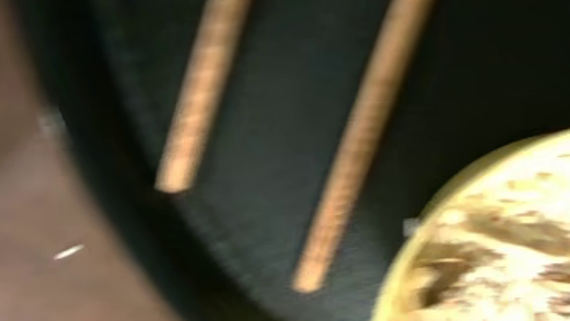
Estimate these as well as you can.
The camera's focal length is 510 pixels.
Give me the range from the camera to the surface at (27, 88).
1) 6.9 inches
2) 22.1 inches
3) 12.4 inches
1
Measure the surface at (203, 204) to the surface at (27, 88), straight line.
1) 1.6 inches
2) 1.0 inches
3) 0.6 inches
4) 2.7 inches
4
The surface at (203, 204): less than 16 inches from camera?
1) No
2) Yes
2
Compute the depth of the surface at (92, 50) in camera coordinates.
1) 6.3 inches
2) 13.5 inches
1
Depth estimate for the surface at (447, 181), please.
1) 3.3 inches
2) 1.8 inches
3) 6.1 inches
3
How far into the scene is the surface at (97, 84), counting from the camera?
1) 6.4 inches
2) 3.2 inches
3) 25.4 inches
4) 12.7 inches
1
